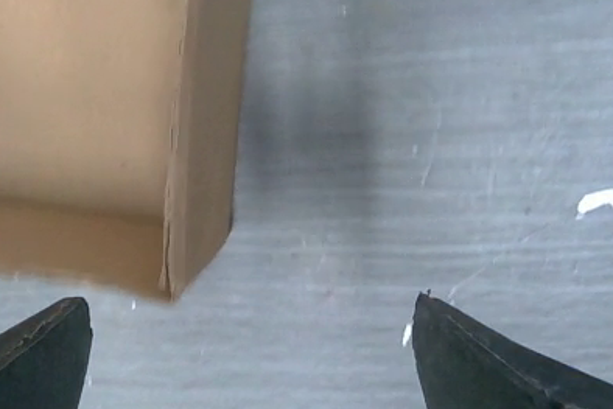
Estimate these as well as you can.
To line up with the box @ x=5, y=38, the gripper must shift left.
